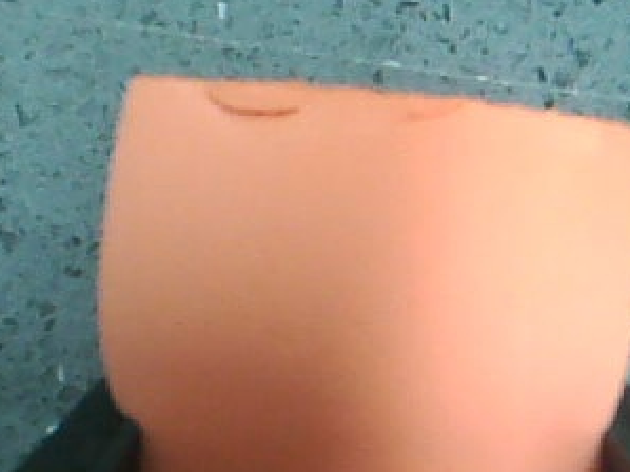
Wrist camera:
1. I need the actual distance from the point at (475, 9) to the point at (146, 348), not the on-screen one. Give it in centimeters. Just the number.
9.8
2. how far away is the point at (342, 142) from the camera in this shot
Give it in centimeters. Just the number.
11.0
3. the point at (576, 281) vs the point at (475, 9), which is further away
point at (475, 9)
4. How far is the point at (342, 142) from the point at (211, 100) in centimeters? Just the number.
1.6
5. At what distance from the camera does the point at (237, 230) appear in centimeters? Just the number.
10.9
